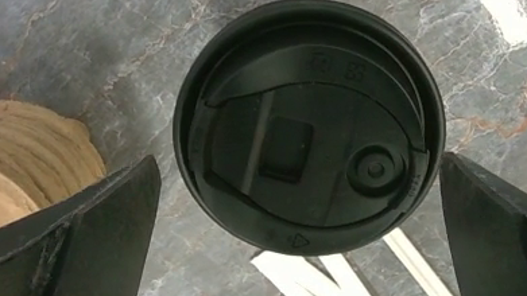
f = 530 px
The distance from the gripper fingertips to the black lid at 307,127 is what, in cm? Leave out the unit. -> 1.5
